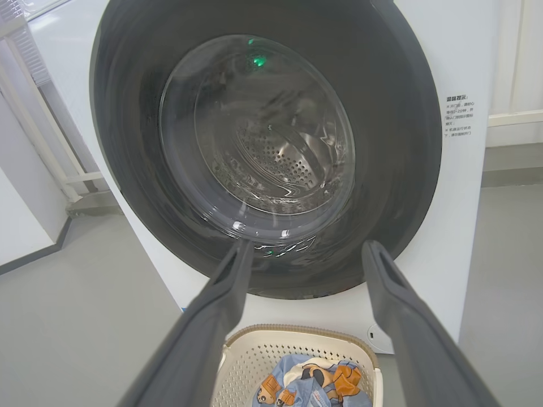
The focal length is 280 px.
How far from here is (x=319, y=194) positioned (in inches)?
16.07

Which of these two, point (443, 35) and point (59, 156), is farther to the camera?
point (59, 156)

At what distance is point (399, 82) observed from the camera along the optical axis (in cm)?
24.3

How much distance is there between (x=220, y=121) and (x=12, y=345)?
98.5 centimetres

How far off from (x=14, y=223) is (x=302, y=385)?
4.667 feet

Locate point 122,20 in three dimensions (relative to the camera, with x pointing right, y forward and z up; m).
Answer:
(-0.166, 0.312, 0.204)

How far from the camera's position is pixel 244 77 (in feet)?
1.146

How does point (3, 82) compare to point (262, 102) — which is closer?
point (262, 102)

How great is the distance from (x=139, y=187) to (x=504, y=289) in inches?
30.80

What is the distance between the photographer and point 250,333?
0.519 m

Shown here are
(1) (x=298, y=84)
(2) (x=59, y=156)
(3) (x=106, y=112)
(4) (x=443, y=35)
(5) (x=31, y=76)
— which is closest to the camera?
(4) (x=443, y=35)

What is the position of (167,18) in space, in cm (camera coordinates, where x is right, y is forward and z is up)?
(-11.4, 30.6, 20.3)

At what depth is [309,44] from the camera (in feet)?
0.893

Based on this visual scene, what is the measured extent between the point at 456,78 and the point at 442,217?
168mm

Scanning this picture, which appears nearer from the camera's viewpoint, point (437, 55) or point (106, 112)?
point (437, 55)

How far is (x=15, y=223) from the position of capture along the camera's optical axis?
124.2cm

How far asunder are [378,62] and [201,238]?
36.8cm

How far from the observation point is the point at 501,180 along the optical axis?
93.5 cm

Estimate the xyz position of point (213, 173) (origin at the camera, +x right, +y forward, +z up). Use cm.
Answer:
(-9.4, 45.8, 4.9)

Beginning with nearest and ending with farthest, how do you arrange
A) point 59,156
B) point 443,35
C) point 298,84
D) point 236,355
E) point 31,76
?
point 443,35, point 298,84, point 236,355, point 31,76, point 59,156

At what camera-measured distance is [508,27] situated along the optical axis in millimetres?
768

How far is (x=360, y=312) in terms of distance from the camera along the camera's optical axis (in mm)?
469

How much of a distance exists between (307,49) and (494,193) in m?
1.000
